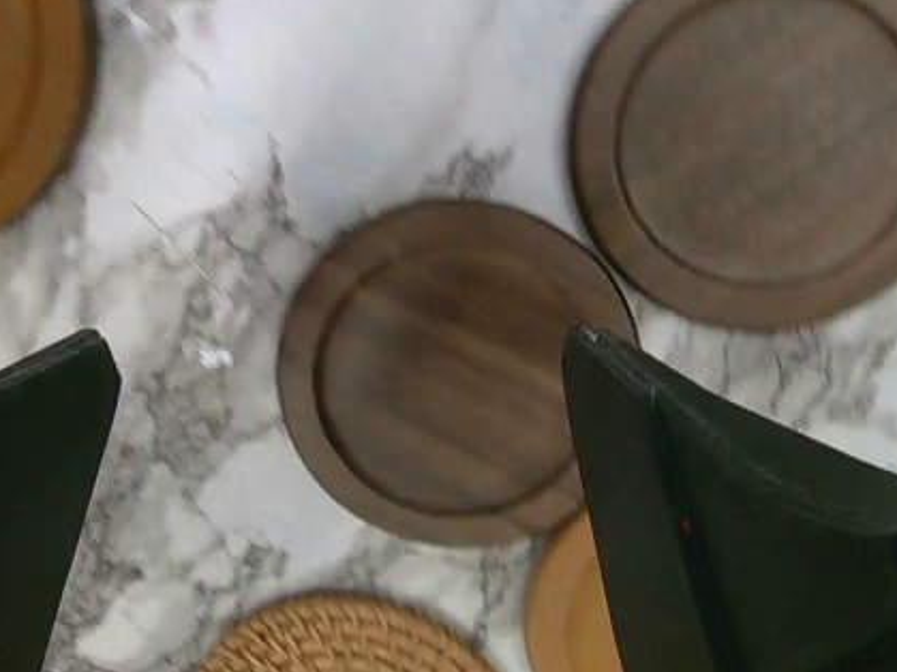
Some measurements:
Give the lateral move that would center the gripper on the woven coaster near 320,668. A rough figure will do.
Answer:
Left by 1 centimetre.
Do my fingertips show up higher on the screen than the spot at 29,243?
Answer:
No.
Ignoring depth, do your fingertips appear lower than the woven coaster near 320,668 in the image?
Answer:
No.
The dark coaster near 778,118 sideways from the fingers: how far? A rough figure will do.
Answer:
Right by 10 centimetres.
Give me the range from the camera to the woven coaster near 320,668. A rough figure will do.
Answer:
Roughly 23 centimetres.
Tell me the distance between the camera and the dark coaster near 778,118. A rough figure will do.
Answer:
Roughly 19 centimetres.
